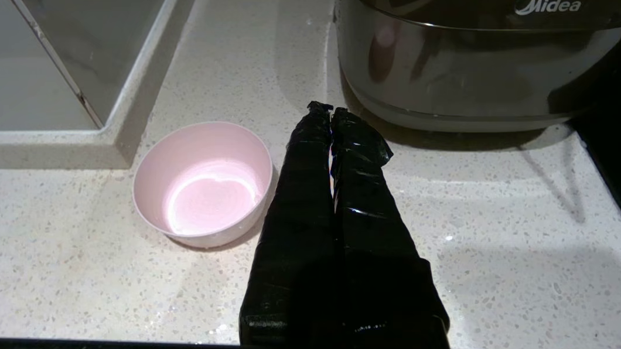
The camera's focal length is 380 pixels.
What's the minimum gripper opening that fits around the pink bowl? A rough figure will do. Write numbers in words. Five inches.
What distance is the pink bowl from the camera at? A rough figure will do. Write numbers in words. Fourteen inches.
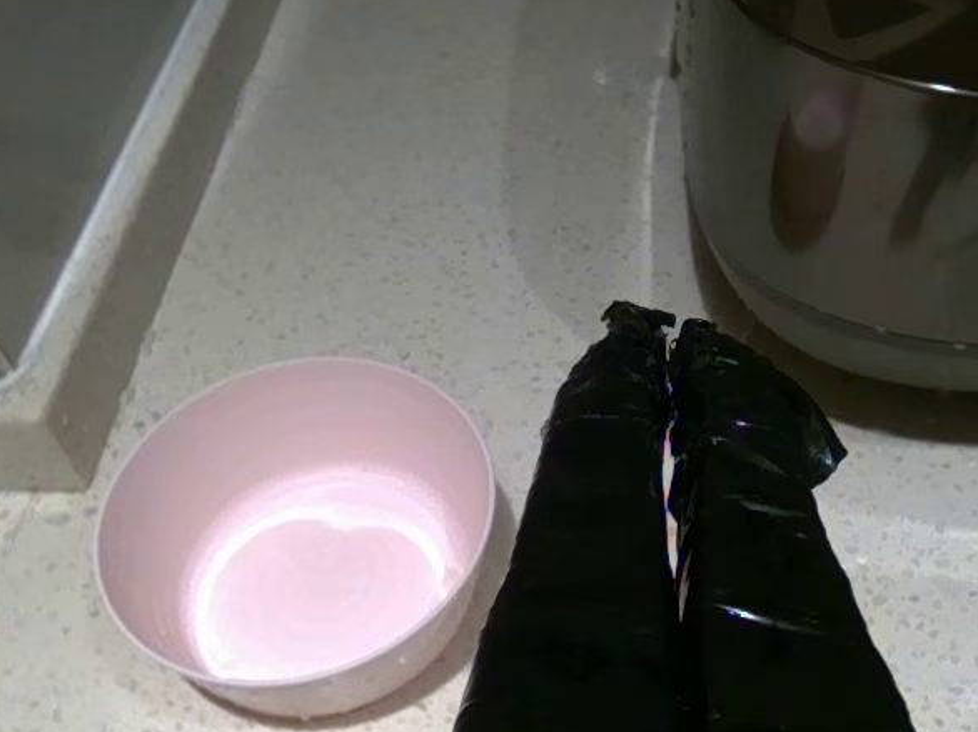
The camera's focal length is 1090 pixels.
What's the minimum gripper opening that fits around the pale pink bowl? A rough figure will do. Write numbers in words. Five inches.
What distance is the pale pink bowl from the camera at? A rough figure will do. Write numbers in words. Fourteen inches.
